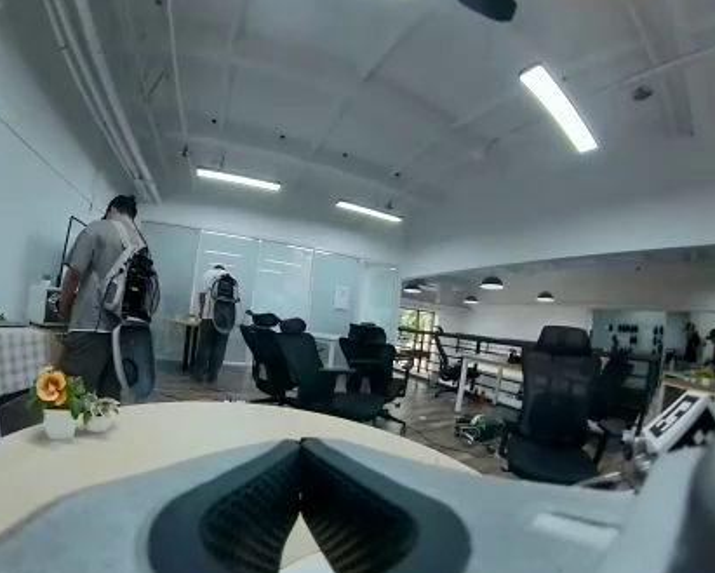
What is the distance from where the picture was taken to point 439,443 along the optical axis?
226.5cm

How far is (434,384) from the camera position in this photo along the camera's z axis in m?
4.75

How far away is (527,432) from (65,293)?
2725 mm

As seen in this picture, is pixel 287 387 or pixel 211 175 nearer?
pixel 287 387

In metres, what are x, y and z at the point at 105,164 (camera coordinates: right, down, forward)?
(-3.160, -1.733, 2.316)

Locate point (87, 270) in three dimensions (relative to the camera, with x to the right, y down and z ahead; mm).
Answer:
(-1375, -120, 925)

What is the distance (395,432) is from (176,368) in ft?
10.36

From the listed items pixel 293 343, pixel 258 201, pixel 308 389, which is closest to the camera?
pixel 308 389

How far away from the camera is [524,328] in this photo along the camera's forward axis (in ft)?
21.48

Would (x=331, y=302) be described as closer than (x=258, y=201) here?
No

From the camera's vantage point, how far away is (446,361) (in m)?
4.16

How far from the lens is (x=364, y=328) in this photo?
7.108ft

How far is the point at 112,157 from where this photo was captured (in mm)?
2460

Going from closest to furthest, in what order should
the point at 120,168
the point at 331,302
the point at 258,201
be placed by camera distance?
the point at 120,168 → the point at 258,201 → the point at 331,302

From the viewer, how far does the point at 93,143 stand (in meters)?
1.93

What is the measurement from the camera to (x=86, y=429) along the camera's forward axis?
30.4 cm

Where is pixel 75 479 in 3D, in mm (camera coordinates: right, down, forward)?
(-405, 288, 185)

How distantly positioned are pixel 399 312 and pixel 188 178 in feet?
17.46

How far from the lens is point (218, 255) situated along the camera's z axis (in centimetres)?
410.9

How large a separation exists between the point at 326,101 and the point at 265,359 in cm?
317.7

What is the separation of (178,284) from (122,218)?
9.823ft

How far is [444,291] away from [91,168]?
24.421 ft

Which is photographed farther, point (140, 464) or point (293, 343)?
point (293, 343)
